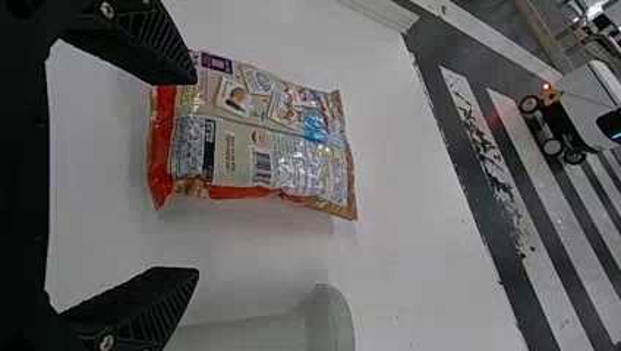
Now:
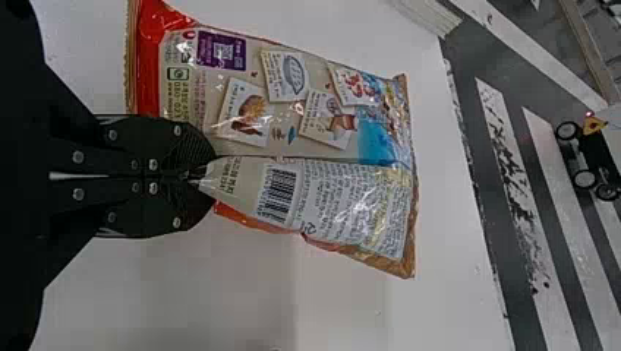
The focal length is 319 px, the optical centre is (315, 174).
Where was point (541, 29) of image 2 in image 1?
[493, 14]
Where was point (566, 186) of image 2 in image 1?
[536, 156]
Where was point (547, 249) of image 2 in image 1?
[527, 216]
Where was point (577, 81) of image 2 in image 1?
[532, 57]
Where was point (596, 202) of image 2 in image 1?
[566, 167]
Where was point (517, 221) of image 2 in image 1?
[497, 194]
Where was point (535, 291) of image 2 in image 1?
[523, 256]
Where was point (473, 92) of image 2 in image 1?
[439, 80]
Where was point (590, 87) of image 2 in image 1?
[545, 61]
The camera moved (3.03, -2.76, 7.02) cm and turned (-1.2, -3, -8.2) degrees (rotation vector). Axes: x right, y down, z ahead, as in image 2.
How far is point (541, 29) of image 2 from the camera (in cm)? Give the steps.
In image 1: (493, 14)
Lens distortion: small
Corrected for the turn = (493, 14) rotated by (1.2, 3, 8.2) degrees = (540, 30)
Disparity in x = 540 - 541 = -1 px, too small to triangulate
Depth ≈ 438.1 cm
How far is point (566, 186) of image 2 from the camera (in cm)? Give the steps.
In image 1: (536, 156)
Lens distortion: small
Corrected for the turn = (536, 156) rotated by (1.2, 3, 8.2) degrees = (563, 183)
Disparity in x = 563 - 566 = -3 px, too small to triangulate
Depth ≈ 279.2 cm
